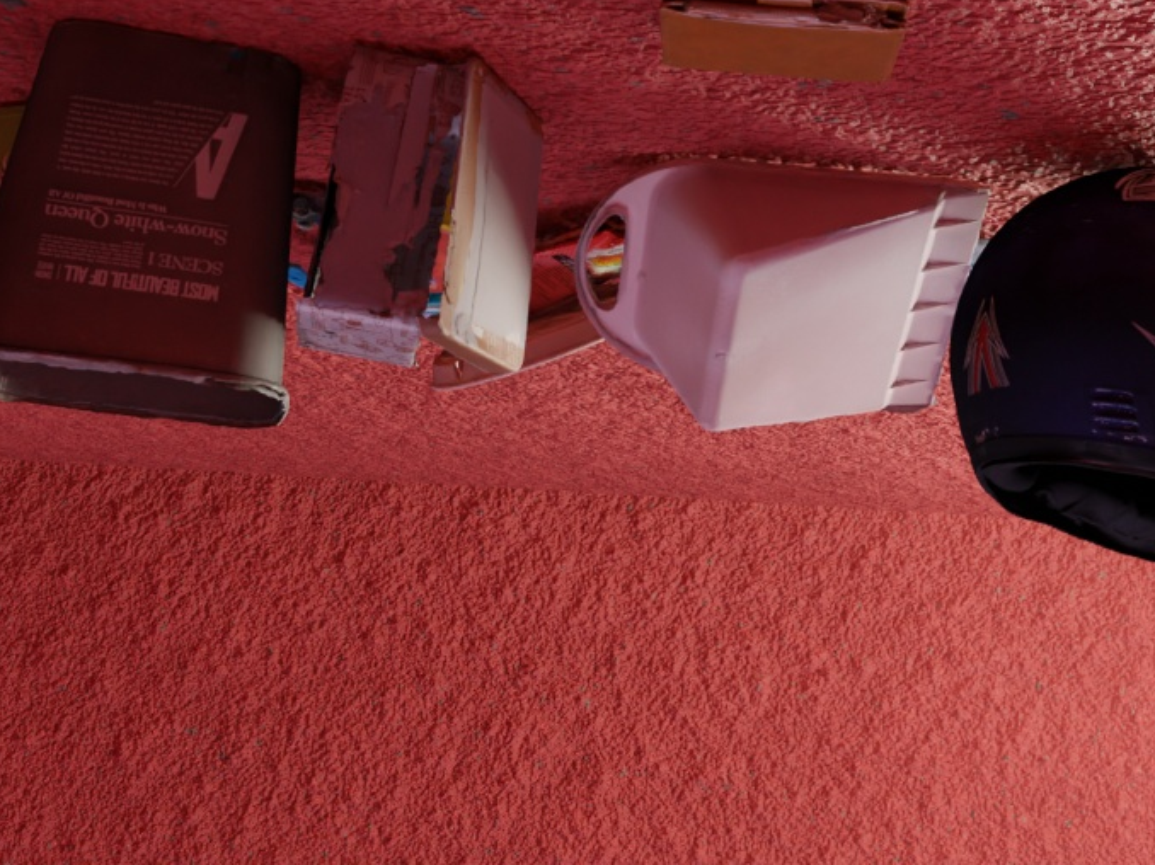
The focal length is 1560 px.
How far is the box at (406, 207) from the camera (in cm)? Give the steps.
Edge pixels: (408, 54), (408, 366)
Physical span ≈ 19.7 cm
Span in the image = 366 - 54 = 312 px
Depth = focal length · physical span / span in the image = 1560 · 19.7 / 312 = 98.5 cm
